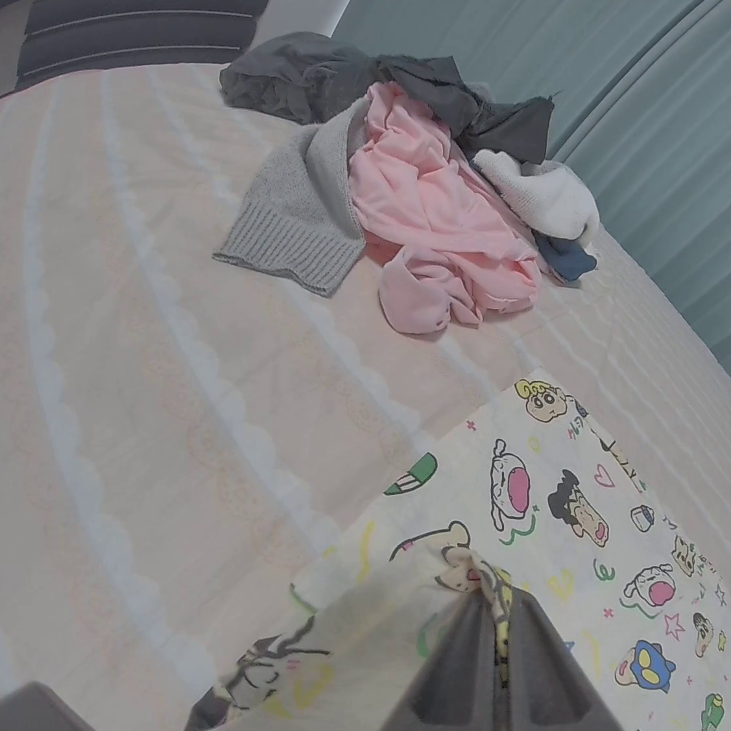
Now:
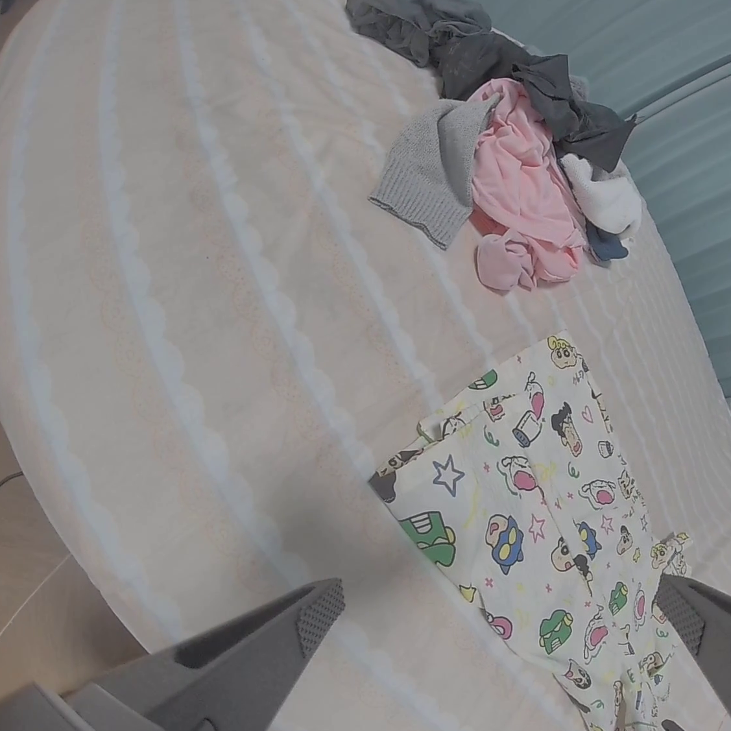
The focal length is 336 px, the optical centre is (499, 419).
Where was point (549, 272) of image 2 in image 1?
[494, 296]
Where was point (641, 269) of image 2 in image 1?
[616, 282]
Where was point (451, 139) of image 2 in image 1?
[320, 163]
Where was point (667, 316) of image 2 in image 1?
[663, 330]
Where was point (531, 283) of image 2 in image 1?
[475, 318]
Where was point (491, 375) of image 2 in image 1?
[426, 462]
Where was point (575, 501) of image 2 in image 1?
[617, 618]
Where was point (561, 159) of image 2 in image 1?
[473, 159]
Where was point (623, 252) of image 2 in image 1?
[590, 262]
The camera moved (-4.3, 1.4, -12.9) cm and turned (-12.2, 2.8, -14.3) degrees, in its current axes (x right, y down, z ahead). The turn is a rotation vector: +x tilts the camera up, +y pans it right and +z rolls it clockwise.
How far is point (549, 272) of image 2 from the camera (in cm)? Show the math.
Same point in image 1: (494, 296)
Lens distortion: too large to triangulate
Depth ≈ 37.7 cm
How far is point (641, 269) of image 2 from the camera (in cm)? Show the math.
Same point in image 1: (616, 282)
Lens distortion: too large to triangulate
Depth ≈ 74.8 cm
